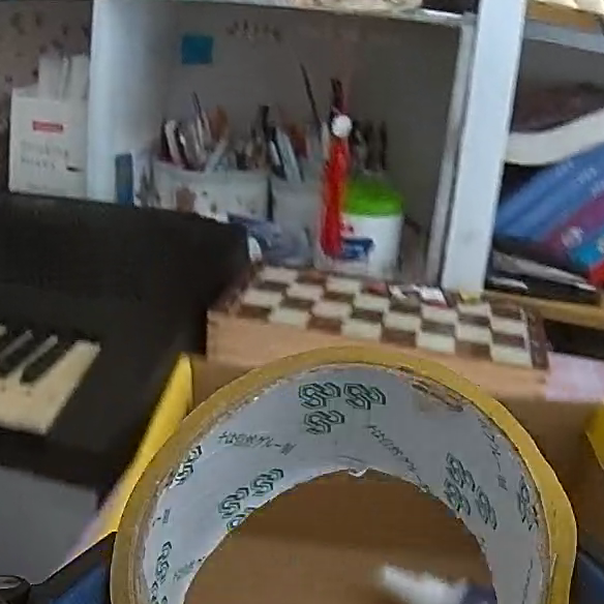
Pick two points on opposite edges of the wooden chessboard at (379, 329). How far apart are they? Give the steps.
Physical span ≈ 28.8 cm
Edge pixels: (211, 311), (547, 348)
Span in pixels = √((547 - 211)² + (348 - 311)²) = 338 px
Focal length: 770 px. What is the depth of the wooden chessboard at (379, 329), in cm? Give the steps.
Depth = focal length · physical span / span in pixels = 770 · 28.8 / 338 = 65.6 cm
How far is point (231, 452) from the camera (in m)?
0.148
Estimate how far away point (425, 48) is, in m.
0.919
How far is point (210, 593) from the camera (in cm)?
41.2
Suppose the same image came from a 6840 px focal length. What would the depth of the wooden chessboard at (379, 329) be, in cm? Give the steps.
Depth = focal length · physical span / span in pixels = 6840 · 28.8 / 338 = 582.8 cm
